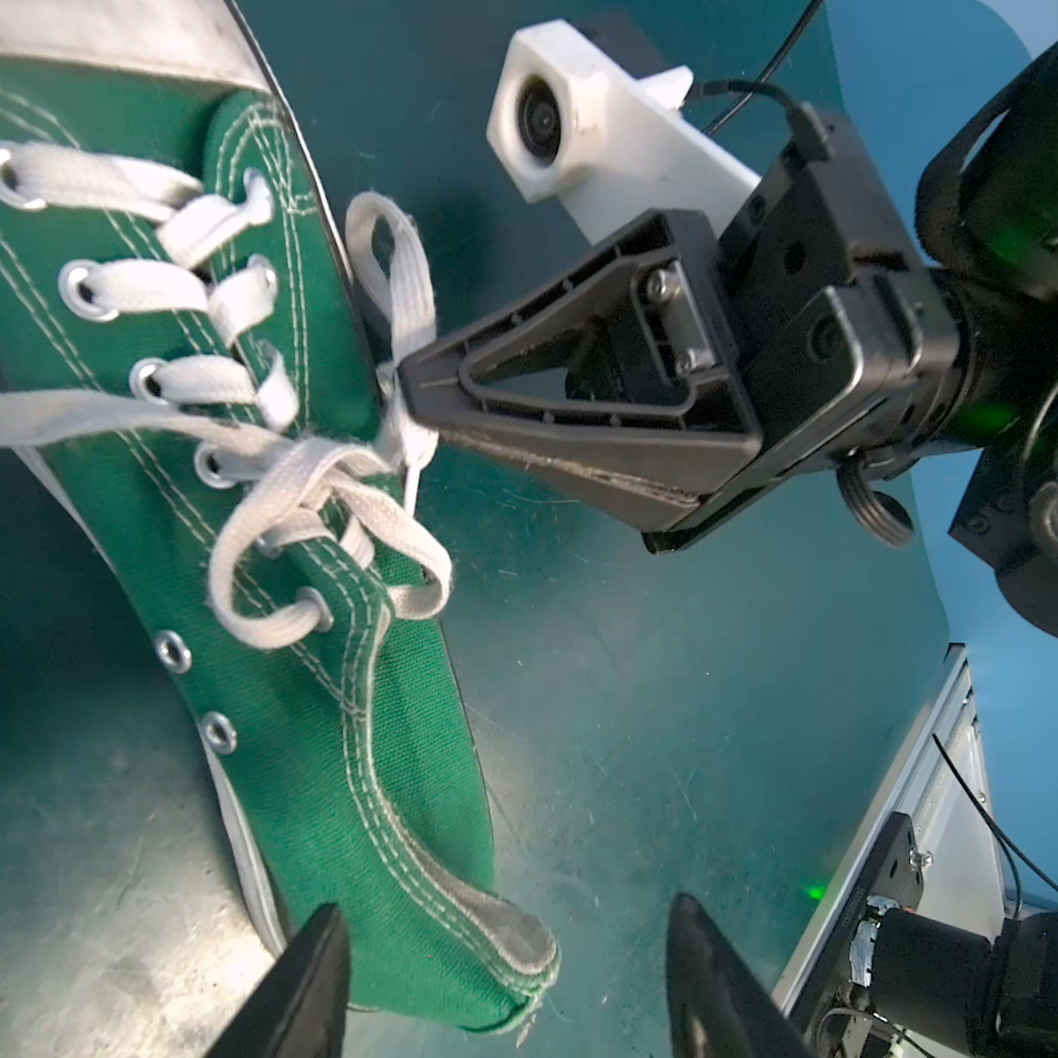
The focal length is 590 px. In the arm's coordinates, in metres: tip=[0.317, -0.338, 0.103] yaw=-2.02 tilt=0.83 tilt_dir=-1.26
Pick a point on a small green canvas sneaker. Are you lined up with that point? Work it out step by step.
Small green canvas sneaker: pixel (67, 163)
Spot straight below the gripper: (373, 834)
Offset right in the image ≈ -0.057 m
Offset up in the image ≈ 0.117 m
Image right, in the arm's axes = (cos(yaw), sin(yaw)) = (cos(-2.02), sin(-2.02)) = (-0.434, -0.901)
Image up, in the arm's axes = (-sin(yaw), cos(yaw)) = (0.901, -0.434)
Move = offset right × image right + offset up × image up = -0.057 × (-0.434, -0.901) + 0.117 × (0.901, -0.434) = (0.130, 0.001) m
New position = tip + move = (0.317, -0.338) + (0.130, 0.001) = (0.447, -0.337) m
Distance to move = √(0.130² + 0.001²) = 0.130 m
Lined up (within 0.02 m)? 0.130 ≥ 0.02, so no
